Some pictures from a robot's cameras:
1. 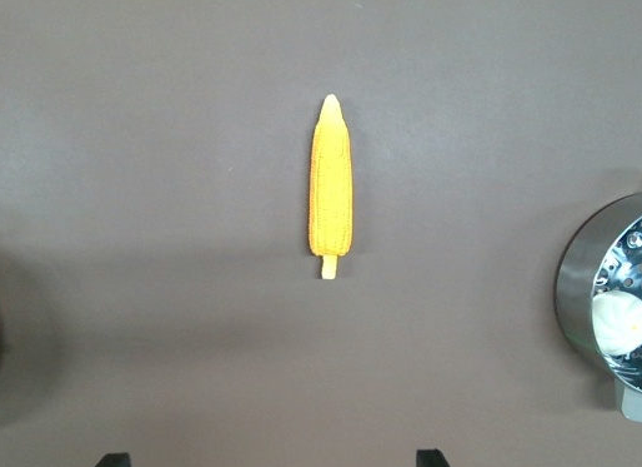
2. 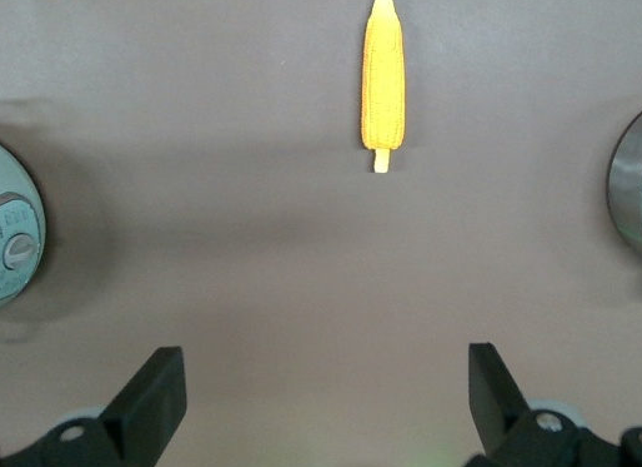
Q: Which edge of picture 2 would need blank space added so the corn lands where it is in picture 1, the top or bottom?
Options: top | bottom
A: top
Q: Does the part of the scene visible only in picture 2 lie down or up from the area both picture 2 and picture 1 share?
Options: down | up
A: down
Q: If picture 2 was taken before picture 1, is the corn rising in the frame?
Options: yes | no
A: no
